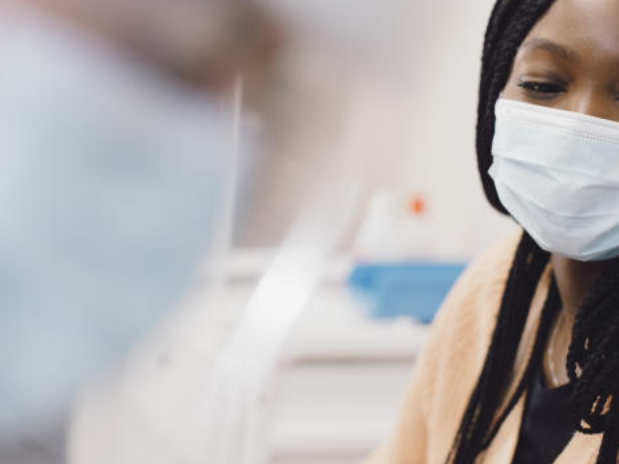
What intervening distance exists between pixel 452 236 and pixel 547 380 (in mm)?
743

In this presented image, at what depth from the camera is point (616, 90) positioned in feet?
2.34

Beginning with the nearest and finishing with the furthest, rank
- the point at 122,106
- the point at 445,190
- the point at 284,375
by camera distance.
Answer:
the point at 122,106 < the point at 284,375 < the point at 445,190

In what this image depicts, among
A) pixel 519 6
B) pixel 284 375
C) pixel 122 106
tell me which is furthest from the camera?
pixel 284 375

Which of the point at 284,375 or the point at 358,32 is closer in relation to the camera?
the point at 358,32

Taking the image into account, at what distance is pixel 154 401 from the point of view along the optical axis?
126 centimetres

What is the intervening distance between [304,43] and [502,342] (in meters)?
0.39

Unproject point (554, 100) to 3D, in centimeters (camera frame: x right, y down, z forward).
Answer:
(18, -10, 75)

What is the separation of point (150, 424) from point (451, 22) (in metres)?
0.64

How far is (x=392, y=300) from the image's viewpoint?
141 centimetres

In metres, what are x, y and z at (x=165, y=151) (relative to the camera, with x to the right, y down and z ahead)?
(-0.16, -0.09, 1.06)

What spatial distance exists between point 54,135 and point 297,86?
0.27 metres

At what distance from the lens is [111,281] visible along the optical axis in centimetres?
110

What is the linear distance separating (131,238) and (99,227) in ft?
0.12

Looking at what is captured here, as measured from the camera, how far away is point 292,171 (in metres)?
1.13

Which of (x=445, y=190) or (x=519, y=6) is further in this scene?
(x=445, y=190)

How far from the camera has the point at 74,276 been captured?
3.55 ft

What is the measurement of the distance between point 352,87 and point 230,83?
0.13 meters

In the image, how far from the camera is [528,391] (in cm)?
85

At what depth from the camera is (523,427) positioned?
0.84m

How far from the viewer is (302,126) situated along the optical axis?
43.7 inches

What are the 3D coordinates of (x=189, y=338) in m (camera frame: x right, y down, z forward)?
(-0.15, 0.14, 1.25)

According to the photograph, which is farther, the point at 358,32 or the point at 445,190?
the point at 445,190
